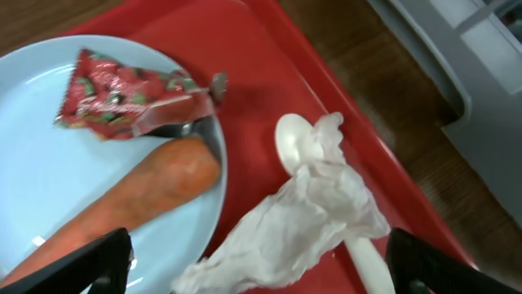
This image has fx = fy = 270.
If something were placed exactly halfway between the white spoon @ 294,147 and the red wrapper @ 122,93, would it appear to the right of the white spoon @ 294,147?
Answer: No
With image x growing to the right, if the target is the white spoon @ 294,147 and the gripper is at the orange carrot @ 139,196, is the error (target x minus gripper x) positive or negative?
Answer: Positive
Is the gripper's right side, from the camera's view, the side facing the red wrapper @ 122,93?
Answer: No
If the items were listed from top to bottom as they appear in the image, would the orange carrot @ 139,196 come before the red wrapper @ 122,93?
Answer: No
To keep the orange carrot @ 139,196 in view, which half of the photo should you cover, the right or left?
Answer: Right
